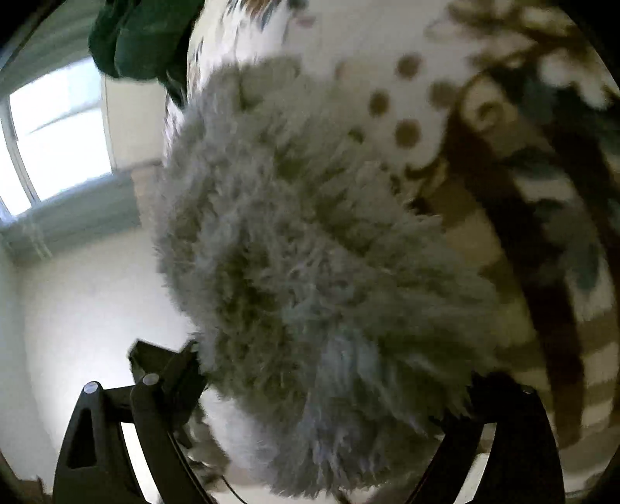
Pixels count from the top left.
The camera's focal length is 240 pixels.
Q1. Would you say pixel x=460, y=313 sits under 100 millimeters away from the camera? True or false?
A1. true

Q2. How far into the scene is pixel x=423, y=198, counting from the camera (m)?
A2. 0.071 meters, roughly.

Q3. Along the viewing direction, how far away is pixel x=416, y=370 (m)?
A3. Maybe 0.060 meters.

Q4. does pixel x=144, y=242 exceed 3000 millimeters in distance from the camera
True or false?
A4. false

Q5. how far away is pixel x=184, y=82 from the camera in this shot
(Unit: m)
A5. Maybe 0.477 meters.

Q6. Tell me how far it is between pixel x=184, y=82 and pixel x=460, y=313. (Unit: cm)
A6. 80.1 centimeters or so.

